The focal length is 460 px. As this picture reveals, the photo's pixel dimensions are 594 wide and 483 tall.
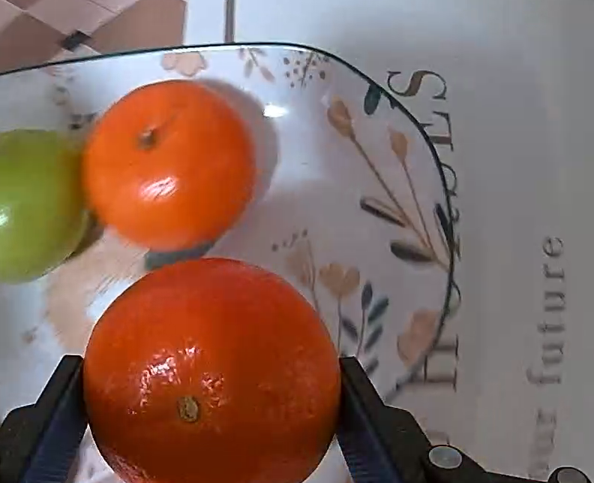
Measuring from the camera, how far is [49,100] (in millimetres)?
181

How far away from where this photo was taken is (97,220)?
0.183 meters

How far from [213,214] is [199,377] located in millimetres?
73

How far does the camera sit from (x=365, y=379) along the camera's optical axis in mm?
103

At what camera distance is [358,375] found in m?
0.104

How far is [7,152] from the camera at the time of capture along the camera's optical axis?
138mm

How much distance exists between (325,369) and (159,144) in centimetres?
8.7

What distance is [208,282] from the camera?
0.095 metres

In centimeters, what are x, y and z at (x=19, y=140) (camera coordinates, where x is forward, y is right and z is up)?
(14.1, -9.7, 3.7)

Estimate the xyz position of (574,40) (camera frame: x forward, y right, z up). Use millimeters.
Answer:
(208, 160, 108)

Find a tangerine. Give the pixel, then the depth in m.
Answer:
(170,163), 0.139 m

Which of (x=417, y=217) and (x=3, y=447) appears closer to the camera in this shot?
(x=3, y=447)

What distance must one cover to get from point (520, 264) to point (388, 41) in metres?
0.118

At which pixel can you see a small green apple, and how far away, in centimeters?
(24, 203), 14.0 centimeters

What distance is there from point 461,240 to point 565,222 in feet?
0.187

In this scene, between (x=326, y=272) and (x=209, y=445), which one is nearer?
(x=209, y=445)

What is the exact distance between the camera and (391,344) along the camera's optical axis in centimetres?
16.3

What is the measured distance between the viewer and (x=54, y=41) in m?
0.207

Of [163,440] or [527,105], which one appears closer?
[163,440]

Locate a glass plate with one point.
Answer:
(424, 155)
